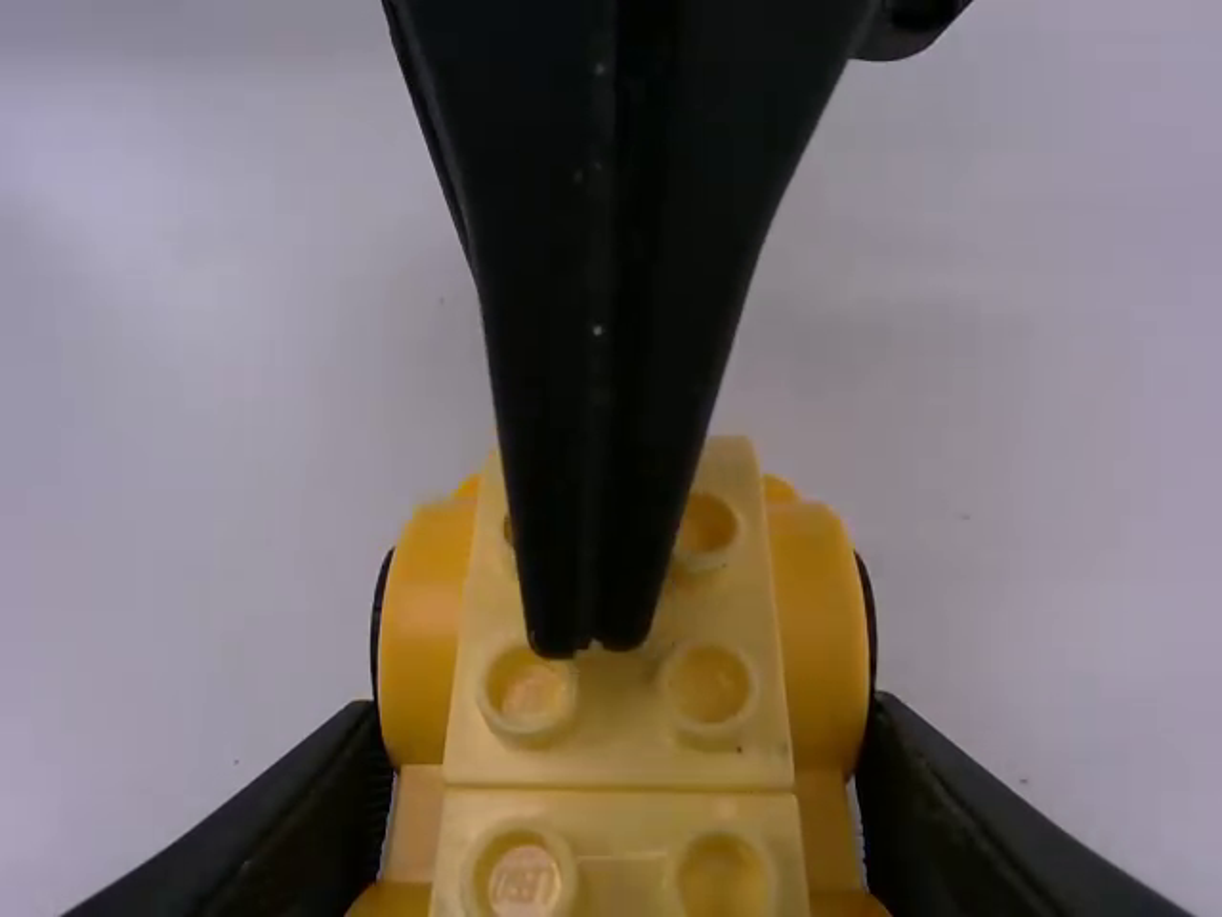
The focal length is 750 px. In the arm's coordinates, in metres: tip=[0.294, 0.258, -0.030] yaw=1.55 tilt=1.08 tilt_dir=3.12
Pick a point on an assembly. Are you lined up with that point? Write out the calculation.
Assembly: pixel (613, 833)
Spot straight below the gripper: (618, 742)
Gap right in the image ≈ -0.001 m
Gap up in the image ≈ -0.015 m
Image right, in the arm's axes = (cos(yaw), sin(yaw)) = (cos(1.55), sin(1.55)) = (0.021, 1.000)
Image up, in the arm's axes = (-sin(yaw), cos(yaw)) = (-1.000, 0.021)
Move = gap right × image right + gap up × image up = -0.001 × (0.021, 1.000) + (-0.015) × (-1.000, 0.021) = (0.015, -0.001) m
Target = tip + move = (0.294, 0.258) + (0.015, -0.001) = (0.309, 0.257) m
Distance to move = √(0.015² + (-0.001)²) = 0.015 m
Lined up (within 0.02 m)? 0.015 < 0.02, so yes
